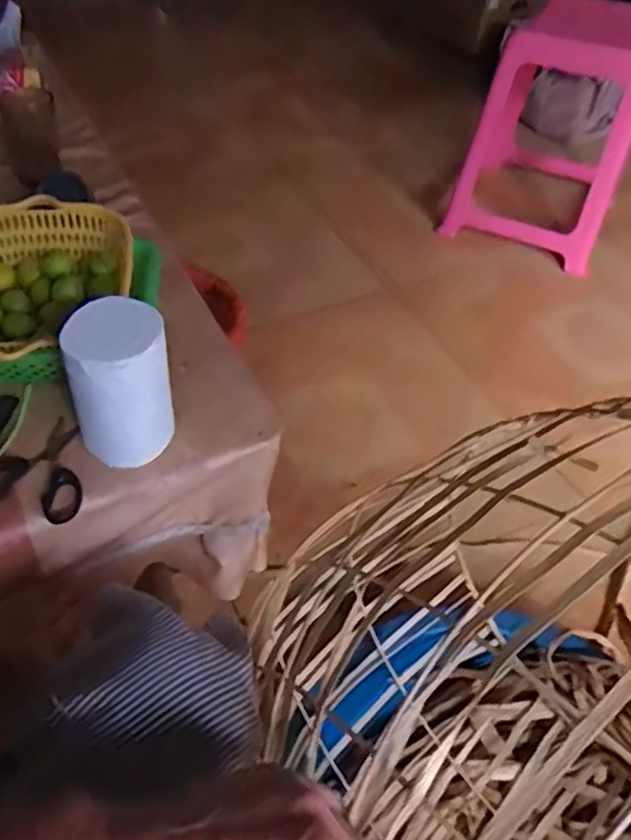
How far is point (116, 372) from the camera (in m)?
0.54
